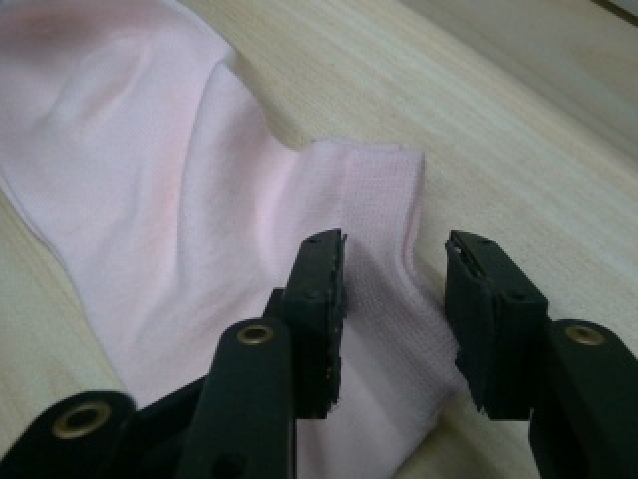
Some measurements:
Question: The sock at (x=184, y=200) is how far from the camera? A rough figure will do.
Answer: approximately 11 centimeters

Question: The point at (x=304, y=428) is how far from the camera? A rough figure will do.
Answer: approximately 10 centimeters

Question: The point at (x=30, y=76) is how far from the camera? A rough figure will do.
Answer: approximately 15 centimeters

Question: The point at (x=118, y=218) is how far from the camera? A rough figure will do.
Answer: approximately 14 centimeters

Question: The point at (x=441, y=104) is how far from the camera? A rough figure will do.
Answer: approximately 13 centimeters

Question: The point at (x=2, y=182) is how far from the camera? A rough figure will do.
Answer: approximately 15 centimeters

